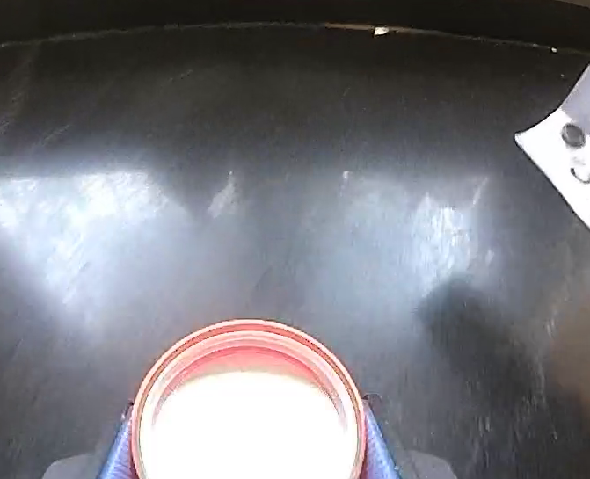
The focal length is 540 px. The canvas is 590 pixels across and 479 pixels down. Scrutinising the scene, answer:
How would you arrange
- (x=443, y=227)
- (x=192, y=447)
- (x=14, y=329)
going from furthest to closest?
(x=443, y=227), (x=14, y=329), (x=192, y=447)

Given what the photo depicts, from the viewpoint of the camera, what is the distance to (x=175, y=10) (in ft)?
0.948

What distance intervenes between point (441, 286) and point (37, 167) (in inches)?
7.96

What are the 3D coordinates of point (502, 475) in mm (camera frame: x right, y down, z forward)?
(84, 91, 189)

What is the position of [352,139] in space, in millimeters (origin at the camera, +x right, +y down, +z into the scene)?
(29, -50, 266)

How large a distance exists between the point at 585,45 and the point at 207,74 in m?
0.244

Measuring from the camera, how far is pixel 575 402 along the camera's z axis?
0.672ft

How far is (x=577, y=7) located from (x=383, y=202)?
19.1 cm

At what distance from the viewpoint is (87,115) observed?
26.7cm

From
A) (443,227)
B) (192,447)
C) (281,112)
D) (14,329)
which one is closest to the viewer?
(192,447)

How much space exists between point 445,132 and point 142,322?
0.177 metres

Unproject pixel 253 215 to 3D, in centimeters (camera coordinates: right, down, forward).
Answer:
(-1.8, -1.1, 24.1)

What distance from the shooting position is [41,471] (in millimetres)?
179

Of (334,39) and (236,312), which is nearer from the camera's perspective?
(236,312)

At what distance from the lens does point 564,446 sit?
0.195 meters

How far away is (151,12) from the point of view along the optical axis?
288mm

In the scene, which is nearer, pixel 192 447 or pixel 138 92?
pixel 192 447

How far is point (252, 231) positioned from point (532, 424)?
0.146 meters

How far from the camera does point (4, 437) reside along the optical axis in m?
0.184

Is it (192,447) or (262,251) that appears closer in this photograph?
(192,447)

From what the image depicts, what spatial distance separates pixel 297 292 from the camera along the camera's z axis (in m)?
0.223

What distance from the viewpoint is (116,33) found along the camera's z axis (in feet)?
0.978

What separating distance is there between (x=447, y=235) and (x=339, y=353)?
0.076m
